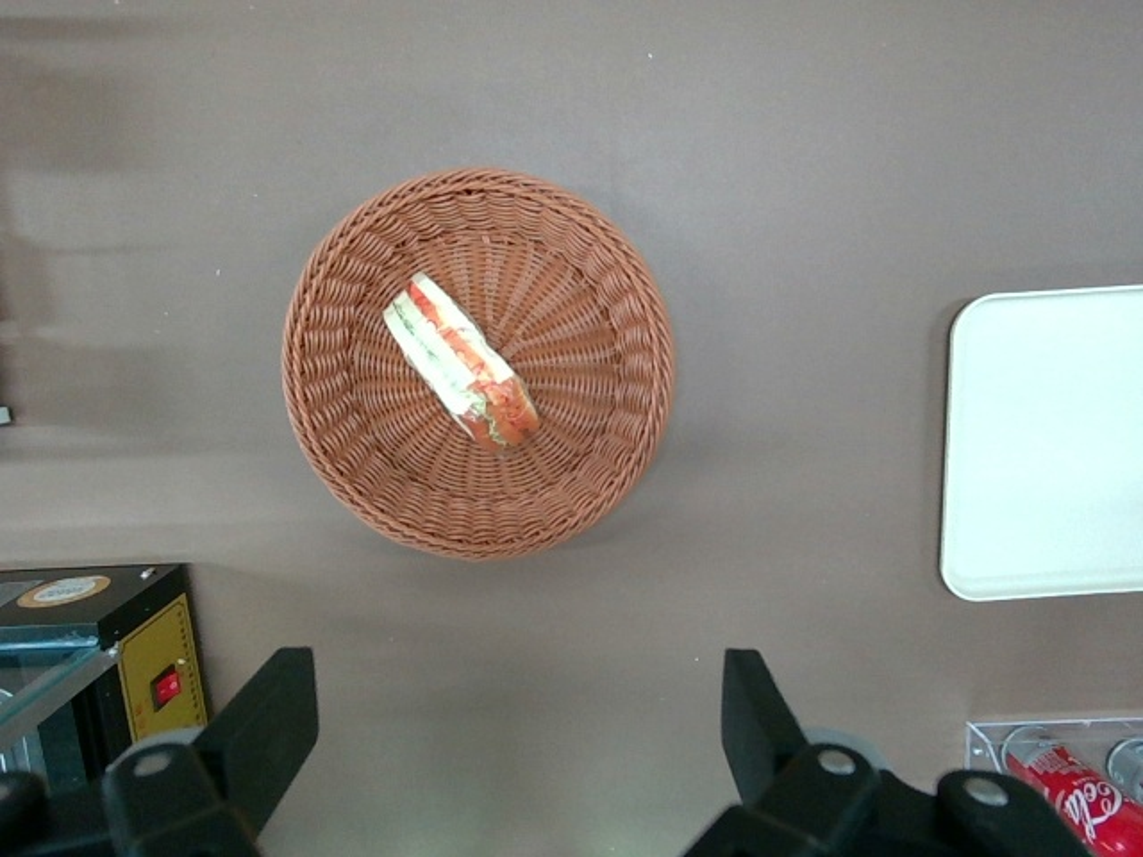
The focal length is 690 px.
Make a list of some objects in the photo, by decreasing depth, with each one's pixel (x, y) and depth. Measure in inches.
1. white rectangular tray: [1043, 465]; 23.1 in
2. brown wicker basket: [552, 284]; 21.6 in
3. red soda can: [1109, 823]; 21.5 in
4. black and yellow machine: [95, 663]; 19.0 in
5. wrapped sandwich: [474, 384]; 17.9 in

